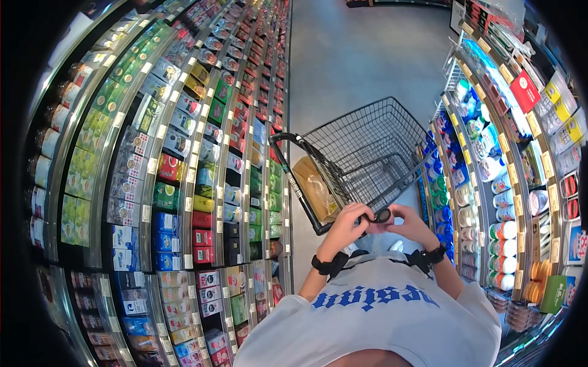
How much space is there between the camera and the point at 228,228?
0.991 meters

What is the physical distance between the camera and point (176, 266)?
2.005ft

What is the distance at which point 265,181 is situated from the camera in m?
1.436

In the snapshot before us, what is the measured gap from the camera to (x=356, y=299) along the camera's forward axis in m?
0.305

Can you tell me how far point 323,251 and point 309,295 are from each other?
0.393 feet

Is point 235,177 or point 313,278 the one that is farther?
point 235,177

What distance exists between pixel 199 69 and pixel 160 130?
51.9 centimetres

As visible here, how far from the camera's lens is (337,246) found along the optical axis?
413 millimetres

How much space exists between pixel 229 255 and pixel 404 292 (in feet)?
3.074

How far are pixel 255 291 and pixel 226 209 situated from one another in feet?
1.983

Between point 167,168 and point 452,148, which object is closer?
point 167,168

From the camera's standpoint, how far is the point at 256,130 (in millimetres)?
1450

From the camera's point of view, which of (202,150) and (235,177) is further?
(235,177)

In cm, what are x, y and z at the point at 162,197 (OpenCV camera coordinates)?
(-59.4, 3.8, 60.8)

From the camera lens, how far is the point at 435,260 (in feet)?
1.174

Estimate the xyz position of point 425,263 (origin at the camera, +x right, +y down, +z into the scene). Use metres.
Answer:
(0.302, 0.194, 0.384)

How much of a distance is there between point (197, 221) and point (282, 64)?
2.145 m

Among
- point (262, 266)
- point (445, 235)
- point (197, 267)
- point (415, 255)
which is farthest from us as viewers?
point (262, 266)

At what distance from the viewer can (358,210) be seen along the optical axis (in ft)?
1.374

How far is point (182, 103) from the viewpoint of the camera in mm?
732

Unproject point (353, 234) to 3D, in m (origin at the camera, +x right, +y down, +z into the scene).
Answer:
(0.108, 0.108, 0.419)

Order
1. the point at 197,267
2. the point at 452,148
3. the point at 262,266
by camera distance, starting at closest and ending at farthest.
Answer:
the point at 197,267, the point at 452,148, the point at 262,266

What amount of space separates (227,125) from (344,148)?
2.353 ft
